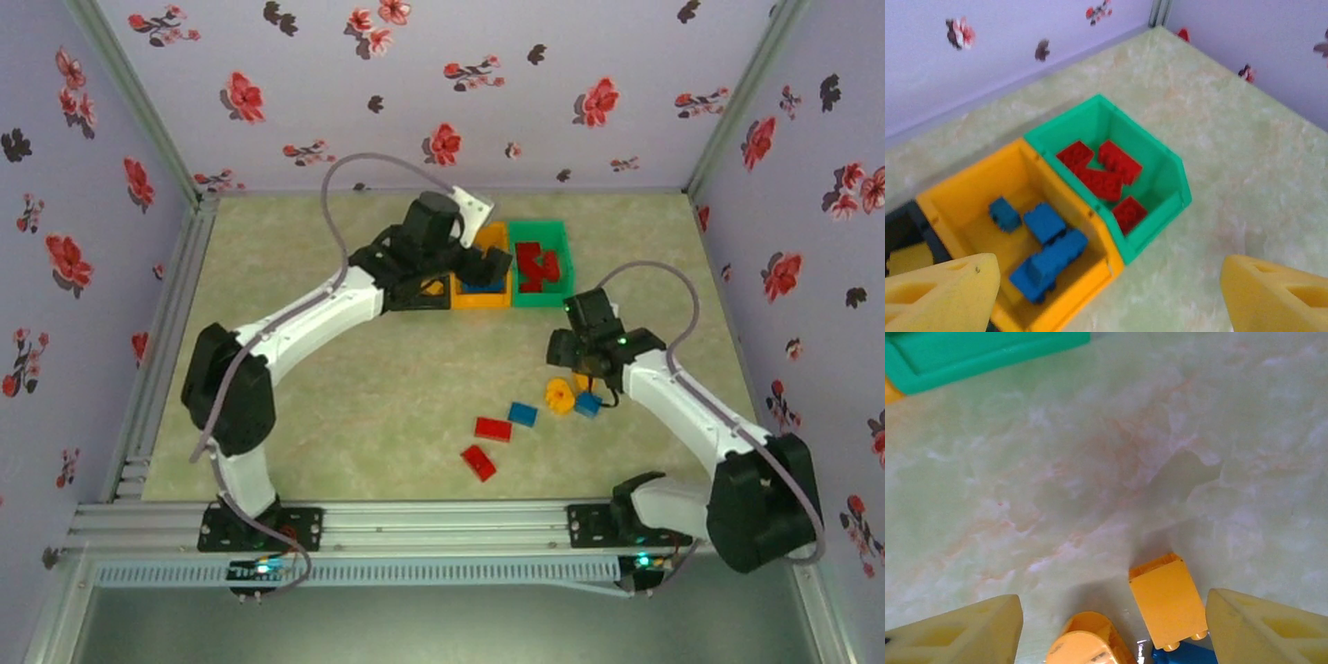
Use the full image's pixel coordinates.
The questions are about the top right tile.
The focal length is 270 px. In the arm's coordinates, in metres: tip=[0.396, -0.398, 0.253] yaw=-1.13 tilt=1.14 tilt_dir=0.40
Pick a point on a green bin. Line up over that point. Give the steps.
Green bin: at (1166, 161)
Where the gripper would land: (1087, 323)
Offset right in the image ~ 0.083 m
Offset up in the image ~ 0.164 m
Image right, in the arm's axes = (cos(yaw), sin(yaw)) = (cos(-1.13), sin(-1.13)) = (0.427, -0.904)
Image up, in the arm's axes = (-sin(yaw), cos(yaw)) = (0.904, 0.427)
Move = offset right * image right + offset up * image up = 0.083 * (0.427, -0.904) + 0.164 * (0.904, 0.427) = (0.184, -0.005) m
New position = tip + move = (0.396, -0.398) + (0.184, -0.005) = (0.580, -0.403) m
Distance to move = sqrt(0.184**2 + (-0.005)**2) = 0.184 m
Lined up to begin with (within 0.02 m)? 0.184 >= 0.02, so no
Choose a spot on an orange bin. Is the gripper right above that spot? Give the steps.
Orange bin: at (947, 197)
Where the gripper would land: (1087, 323)
Offset right in the image ~ -0.151 m
Offset up in the image ~ 0.100 m
Image right, in the arm's axes = (cos(yaw), sin(yaw)) = (cos(-1.13), sin(-1.13)) = (0.427, -0.904)
Image up, in the arm's axes = (-sin(yaw), cos(yaw)) = (0.904, 0.427)
Move = offset right * image right + offset up * image up = -0.151 * (0.427, -0.904) + 0.100 * (0.904, 0.427) = (0.026, 0.179) m
New position = tip + move = (0.396, -0.398) + (0.026, 0.179) = (0.422, -0.219) m
Distance to move = sqrt(0.026**2 + 0.179**2) = 0.181 m
Lined up (within 0.02 m)? 0.181 >= 0.02, so no
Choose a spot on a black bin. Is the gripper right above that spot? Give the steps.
Black bin: at (898, 231)
Where the gripper would land: (1087, 323)
Offset right in the image ~ -0.188 m
Offset up in the image ~ 0.064 m
Image right, in the arm's axes = (cos(yaw), sin(yaw)) = (cos(-1.13), sin(-1.13)) = (0.427, -0.904)
Image up, in the arm's axes = (-sin(yaw), cos(yaw)) = (0.904, 0.427)
Move = offset right * image right + offset up * image up = -0.188 * (0.427, -0.904) + 0.064 * (0.904, 0.427) = (-0.022, 0.197) m
New position = tip + move = (0.396, -0.398) + (-0.022, 0.197) = (0.374, -0.201) m
Distance to move = sqrt((-0.022)**2 + 0.197**2) = 0.198 m
Lined up (within 0.02 m)? 0.198 >= 0.02, so no
